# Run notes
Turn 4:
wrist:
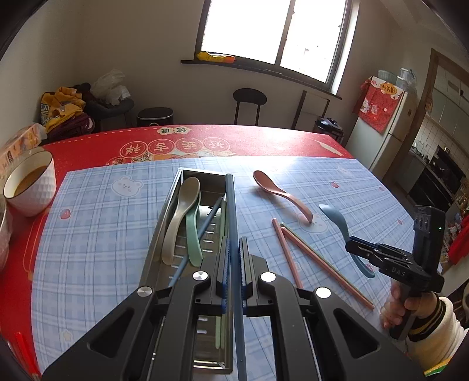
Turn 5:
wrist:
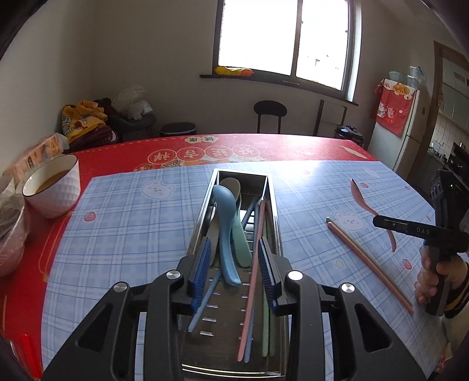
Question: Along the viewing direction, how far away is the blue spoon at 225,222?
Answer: ~8.6 inches

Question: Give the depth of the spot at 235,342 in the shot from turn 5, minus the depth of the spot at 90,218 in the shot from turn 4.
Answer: -3.9 inches

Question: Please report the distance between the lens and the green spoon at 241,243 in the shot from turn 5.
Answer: ~8.3 inches

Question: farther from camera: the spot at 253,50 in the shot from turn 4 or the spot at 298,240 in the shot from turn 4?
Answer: the spot at 253,50 in the shot from turn 4

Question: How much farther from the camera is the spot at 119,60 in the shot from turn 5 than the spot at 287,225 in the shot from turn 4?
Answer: 17.6 inches

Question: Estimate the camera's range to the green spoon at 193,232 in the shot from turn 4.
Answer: ~9.2 inches

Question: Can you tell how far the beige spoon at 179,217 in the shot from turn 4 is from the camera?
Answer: ~9.6 inches

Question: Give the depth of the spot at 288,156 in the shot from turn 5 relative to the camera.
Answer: ~18.4 inches

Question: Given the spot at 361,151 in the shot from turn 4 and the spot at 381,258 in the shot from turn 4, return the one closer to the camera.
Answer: the spot at 381,258 in the shot from turn 4

